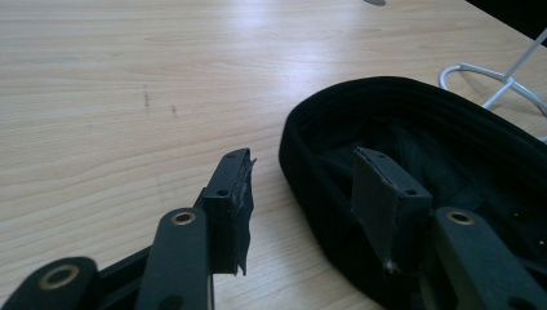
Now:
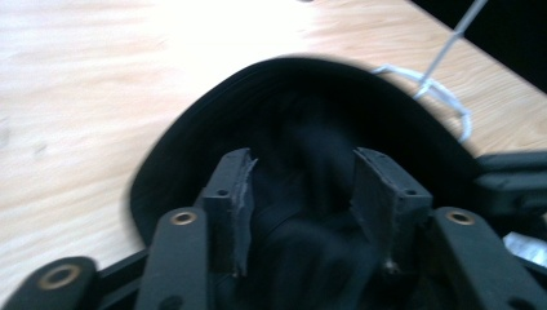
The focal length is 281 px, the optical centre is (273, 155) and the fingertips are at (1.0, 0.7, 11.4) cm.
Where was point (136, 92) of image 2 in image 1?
[240, 72]
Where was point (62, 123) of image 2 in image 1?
[187, 91]
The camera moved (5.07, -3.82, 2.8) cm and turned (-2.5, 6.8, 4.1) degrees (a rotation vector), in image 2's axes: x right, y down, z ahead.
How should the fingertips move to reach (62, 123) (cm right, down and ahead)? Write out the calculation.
Match in image 1: (187, 91)
Lens distortion: small
Corrected for the turn = (187, 91) rotated by (2.5, -6.8, -4.1) degrees = (143, 83)
Disparity in x = 143 - 62 = 81 px
Pixels from centre = 143 - 273 = -130 px
Depth = (focal length · move right - pixels from centre · move ahead) / disparity = (281 · 5.07 - (-130) · 2.8) / 81 = (1424.67 - (-364)) / 81 = 1788.67 / 81 = 22.1 cm
Right of the camera ≈ -16.8 cm
Down from the camera ≈ -2.5 cm
From the fingertips = (right, down, depth) - fingertips = (-16.8, -2.5, 22.1) - (1.0, 0.7, 11.4) = (-17.8, -3.2, 10.7) cm
Would closing now pinch that exact spot? no
